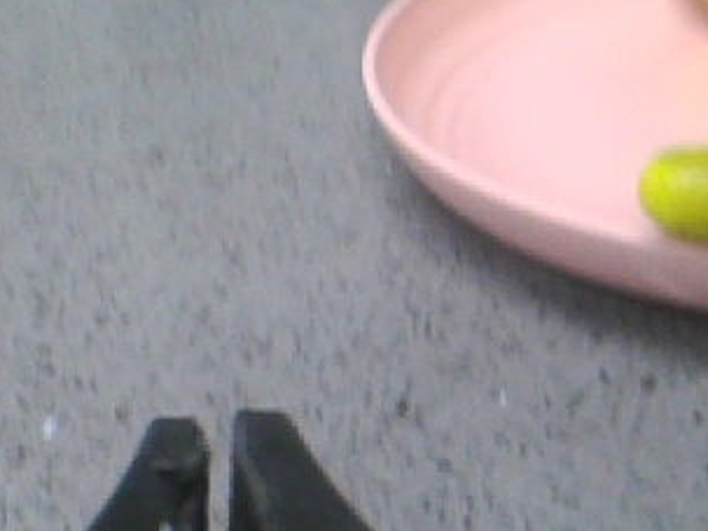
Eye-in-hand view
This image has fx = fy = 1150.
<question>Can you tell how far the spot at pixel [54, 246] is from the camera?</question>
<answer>The camera is 0.282 m from the spot at pixel [54, 246].</answer>
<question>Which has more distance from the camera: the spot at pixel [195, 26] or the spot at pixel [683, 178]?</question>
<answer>The spot at pixel [195, 26] is deeper.</answer>
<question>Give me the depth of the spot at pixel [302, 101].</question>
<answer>It's about 0.344 m away.</answer>
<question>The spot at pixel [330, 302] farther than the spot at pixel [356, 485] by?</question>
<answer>It's 0.047 m farther away.</answer>
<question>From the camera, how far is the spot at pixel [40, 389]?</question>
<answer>It's about 0.234 m away.</answer>
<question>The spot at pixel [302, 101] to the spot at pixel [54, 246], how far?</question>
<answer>Approximately 0.096 m.</answer>
